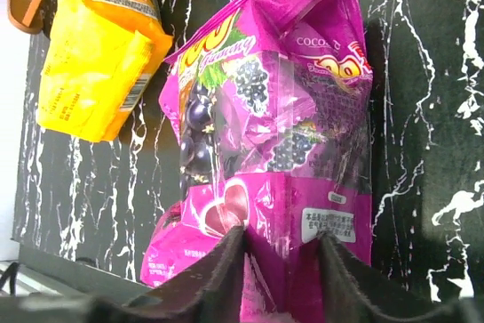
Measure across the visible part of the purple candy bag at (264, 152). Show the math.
True size ≈ 9.1 cm
Endpoints: (180, 143), (368, 163)
Apparent size = √((368 - 180)² + (163 - 143)²) = 189 px
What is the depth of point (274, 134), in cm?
13.3
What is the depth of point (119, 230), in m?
0.335
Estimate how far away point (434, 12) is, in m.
0.162
